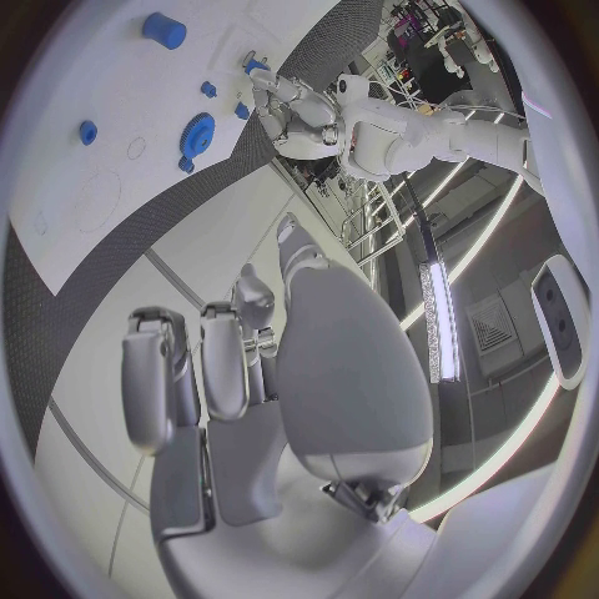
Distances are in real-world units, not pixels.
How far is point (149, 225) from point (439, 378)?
0.852m

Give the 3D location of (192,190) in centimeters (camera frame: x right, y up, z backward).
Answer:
(-22.0, 19.1, -30.1)

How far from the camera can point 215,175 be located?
1.133 ft

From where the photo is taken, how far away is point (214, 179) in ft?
1.166

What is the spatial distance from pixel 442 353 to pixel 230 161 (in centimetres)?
81.6

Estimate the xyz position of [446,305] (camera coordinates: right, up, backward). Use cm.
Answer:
(56.1, -1.5, -47.8)

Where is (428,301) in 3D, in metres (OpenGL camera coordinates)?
(0.515, -0.004, -0.531)

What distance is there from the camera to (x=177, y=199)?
27.0 cm

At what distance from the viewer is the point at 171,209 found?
0.893ft

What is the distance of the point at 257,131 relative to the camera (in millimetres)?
348

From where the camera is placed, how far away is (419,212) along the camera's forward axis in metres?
0.588

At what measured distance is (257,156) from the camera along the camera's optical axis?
1.635 feet

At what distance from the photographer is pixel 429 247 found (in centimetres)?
56.0

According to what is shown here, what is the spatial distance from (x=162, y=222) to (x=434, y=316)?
84.3cm

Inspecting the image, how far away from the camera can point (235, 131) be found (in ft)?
0.872

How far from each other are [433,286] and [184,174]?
2.622ft
